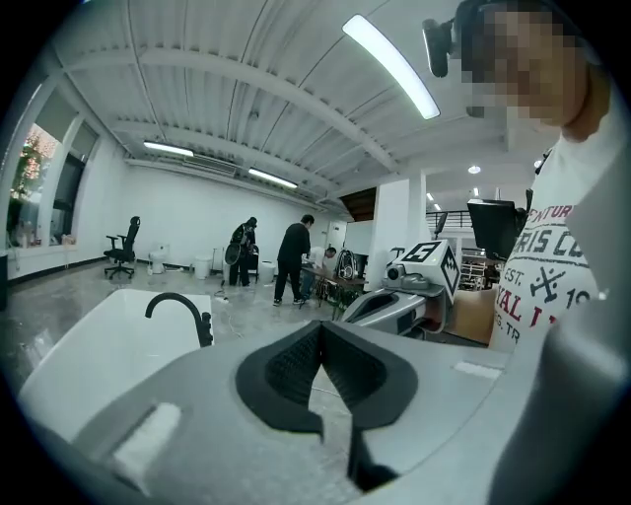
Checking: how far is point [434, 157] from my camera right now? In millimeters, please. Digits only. 1794
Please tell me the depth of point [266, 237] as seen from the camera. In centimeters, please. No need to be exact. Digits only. 431
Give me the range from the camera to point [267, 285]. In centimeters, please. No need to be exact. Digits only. 351
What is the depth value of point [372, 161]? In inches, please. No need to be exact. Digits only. 99
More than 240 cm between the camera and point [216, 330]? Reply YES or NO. NO.
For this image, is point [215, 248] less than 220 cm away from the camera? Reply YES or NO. NO.
